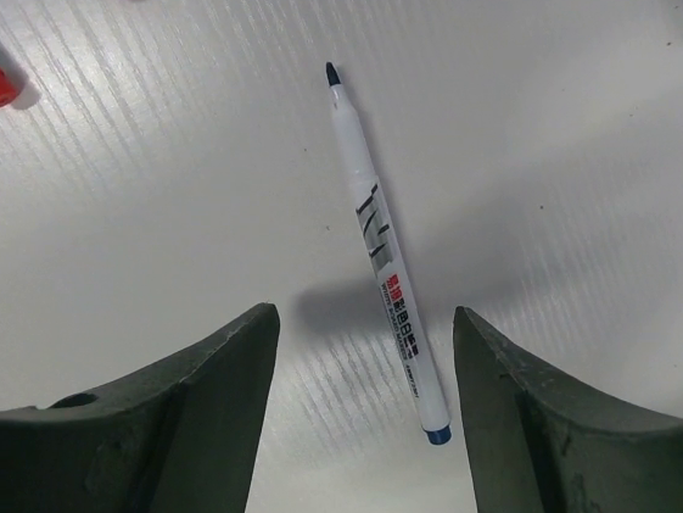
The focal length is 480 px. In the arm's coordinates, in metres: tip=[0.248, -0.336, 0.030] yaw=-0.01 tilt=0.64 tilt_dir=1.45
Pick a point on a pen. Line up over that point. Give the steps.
Pen: at (374, 217)
Going straight down, the gripper lands at: (386, 304)
Gap right in the image ≈ -0.003 m
Gap up in the image ≈ 0.029 m
Image right, in the arm's axes = (cos(yaw), sin(yaw)) = (cos(-0.01), sin(-0.01)) = (1.000, -0.010)
Image up, in the arm's axes = (-sin(yaw), cos(yaw)) = (0.010, 1.000)
Move = gap right · image right + gap up · image up = -0.003 · (1.000, -0.010) + 0.029 · (0.010, 1.000) = (-0.003, 0.029) m
New position = tip + move = (0.248, -0.336) + (-0.003, 0.029) = (0.245, -0.307) m
Length of the move = √((-0.003)² + 0.029²) = 0.029 m
Lined up before the move (within 0.02 m)? 0.029 ≥ 0.02, so no
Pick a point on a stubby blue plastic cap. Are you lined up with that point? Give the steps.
Stubby blue plastic cap: at (441, 436)
Going straight down, the gripper lands at: (386, 304)
Gap right in the image ≈ 0.021 m
Gap up in the image ≈ -0.053 m
Image right, in the arm's axes = (cos(yaw), sin(yaw)) = (cos(-0.01), sin(-0.01)) = (1.000, -0.010)
Image up, in the arm's axes = (-sin(yaw), cos(yaw)) = (0.010, 1.000)
Move = gap right · image right + gap up · image up = 0.021 · (1.000, -0.010) + (-0.053) · (0.010, 1.000) = (0.020, -0.053) m
New position = tip + move = (0.248, -0.336) + (0.020, -0.053) = (0.268, -0.389) m
Length of the move = √(0.020² + (-0.053)²) = 0.057 m
Lined up (within 0.02 m)? 0.057 ≥ 0.02, so no
